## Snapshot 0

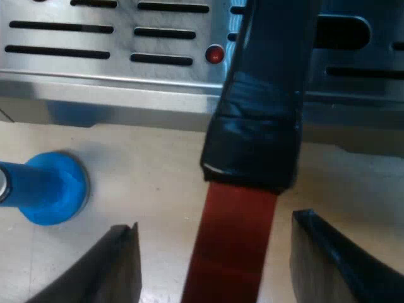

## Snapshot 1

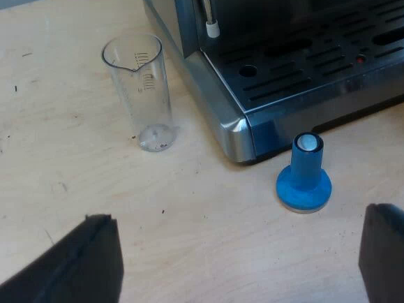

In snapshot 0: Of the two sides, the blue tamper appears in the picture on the left.
